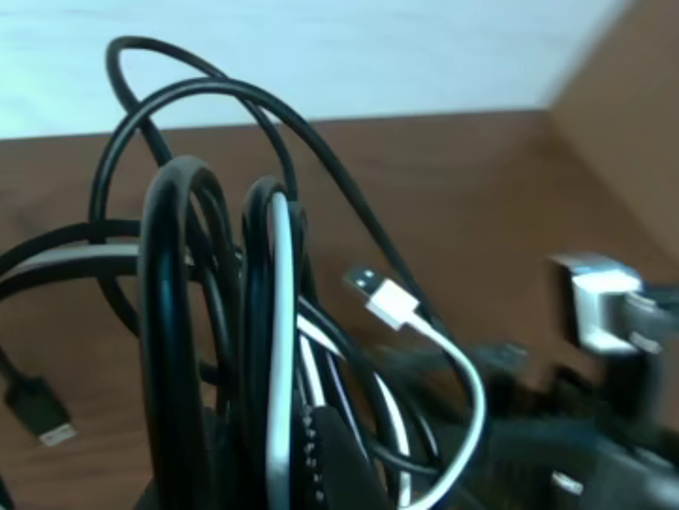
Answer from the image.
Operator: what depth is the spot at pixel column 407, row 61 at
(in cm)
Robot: 75.7 cm
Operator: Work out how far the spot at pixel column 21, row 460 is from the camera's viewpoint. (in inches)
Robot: 15.8 in
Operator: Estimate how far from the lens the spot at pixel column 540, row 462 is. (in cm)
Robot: 25.1 cm
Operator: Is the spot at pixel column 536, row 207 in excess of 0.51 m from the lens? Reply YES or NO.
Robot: YES
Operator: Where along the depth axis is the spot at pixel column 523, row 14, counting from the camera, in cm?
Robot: 79.6 cm
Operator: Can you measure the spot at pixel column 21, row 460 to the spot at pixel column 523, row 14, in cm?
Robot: 74.9 cm
